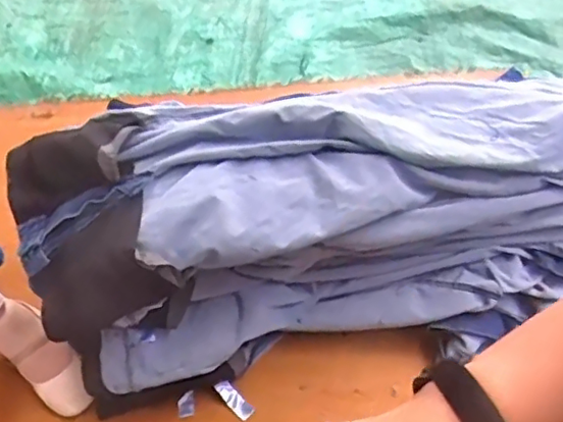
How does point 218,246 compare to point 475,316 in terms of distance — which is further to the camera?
point 475,316

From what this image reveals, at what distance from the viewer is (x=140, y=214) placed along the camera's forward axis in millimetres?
806

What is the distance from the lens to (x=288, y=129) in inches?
33.93

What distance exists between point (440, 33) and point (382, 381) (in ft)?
2.863

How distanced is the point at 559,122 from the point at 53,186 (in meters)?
0.697

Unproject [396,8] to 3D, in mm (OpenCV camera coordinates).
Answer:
(274, -473, 1475)

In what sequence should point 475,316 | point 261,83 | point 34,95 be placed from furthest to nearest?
point 34,95 → point 261,83 → point 475,316

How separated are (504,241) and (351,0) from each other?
2.831 ft

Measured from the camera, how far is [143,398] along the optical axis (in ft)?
3.111

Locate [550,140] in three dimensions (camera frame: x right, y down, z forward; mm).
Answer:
(369, -96, 820)

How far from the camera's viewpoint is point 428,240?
2.931 feet

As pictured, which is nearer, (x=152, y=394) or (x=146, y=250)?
(x=146, y=250)

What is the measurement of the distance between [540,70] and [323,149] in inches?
26.58

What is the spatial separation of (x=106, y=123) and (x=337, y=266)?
1.296 ft

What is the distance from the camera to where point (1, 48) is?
1.640 metres

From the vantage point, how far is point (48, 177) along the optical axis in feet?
2.797

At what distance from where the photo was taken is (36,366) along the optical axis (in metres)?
0.987

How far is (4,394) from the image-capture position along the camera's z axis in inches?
40.50

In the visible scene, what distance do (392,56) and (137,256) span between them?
0.860 meters

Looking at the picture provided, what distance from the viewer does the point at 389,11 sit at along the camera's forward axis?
1.475 m

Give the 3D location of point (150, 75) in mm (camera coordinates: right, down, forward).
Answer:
(-308, -316, 1509)

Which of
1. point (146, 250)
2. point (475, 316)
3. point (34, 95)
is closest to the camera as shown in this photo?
point (146, 250)

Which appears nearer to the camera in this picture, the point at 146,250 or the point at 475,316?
the point at 146,250
